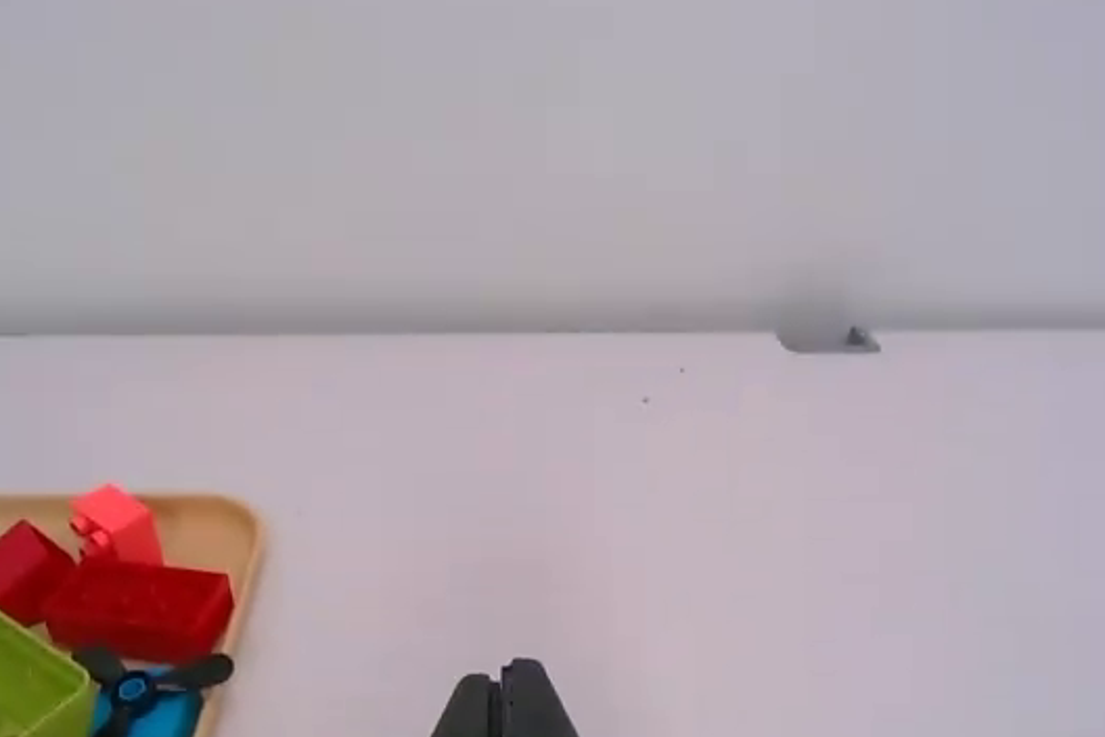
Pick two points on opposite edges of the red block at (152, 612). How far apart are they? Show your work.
Actual size ≈ 7.0 cm
Endpoints: (47, 600), (226, 621)
Size in the image = √((226 - 47)² + (621 - 600)²) = 180 px
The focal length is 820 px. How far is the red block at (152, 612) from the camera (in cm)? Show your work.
Distance from the camera = focal length × actual size / size in the image = 820 × 7.0 / 180 = 31.9 cm
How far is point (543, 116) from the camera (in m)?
0.520
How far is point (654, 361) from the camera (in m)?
0.537
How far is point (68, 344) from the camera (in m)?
0.546
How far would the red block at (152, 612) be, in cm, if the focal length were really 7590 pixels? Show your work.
Distance from the camera = focal length × actual size / size in the image = 7590 × 7.0 / 180 = 295.2 cm
